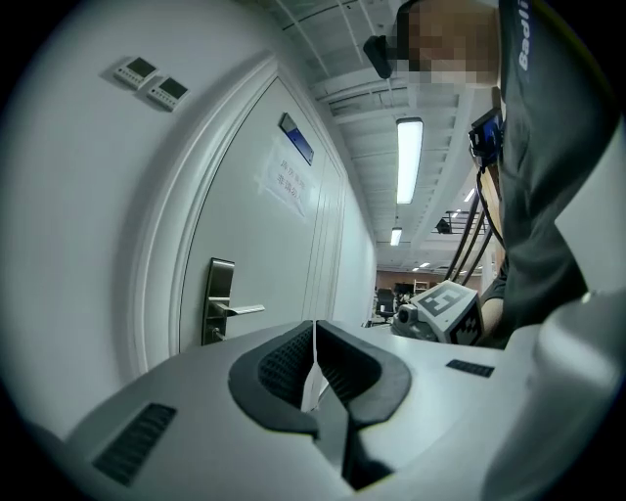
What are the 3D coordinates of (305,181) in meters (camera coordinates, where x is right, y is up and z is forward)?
(-0.042, 0.362, 0.742)

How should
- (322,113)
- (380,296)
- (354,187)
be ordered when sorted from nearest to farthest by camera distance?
(322,113) → (354,187) → (380,296)

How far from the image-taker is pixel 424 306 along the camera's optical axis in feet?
0.511

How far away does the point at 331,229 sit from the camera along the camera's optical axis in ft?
3.530

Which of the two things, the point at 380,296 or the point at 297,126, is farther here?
the point at 380,296

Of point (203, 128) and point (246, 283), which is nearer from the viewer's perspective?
point (203, 128)

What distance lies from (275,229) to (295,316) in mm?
446

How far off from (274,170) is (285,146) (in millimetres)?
160

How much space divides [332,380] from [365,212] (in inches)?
108.40

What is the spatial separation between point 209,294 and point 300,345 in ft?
1.172

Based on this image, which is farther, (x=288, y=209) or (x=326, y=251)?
(x=326, y=251)

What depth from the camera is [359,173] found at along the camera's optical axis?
1931mm

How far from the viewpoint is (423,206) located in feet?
7.840

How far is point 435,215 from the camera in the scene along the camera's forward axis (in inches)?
87.60

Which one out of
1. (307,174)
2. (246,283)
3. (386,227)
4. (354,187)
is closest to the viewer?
(246,283)

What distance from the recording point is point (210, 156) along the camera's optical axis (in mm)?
303

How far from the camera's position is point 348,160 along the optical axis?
5.174ft

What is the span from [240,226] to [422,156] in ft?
6.808

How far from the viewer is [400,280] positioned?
451.2 centimetres

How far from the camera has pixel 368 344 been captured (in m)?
0.069

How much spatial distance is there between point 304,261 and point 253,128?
2.059ft

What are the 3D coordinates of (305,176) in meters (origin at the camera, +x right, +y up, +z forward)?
(-0.042, 0.391, 0.740)

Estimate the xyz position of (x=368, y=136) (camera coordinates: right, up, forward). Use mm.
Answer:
(586, 1215, 1303)
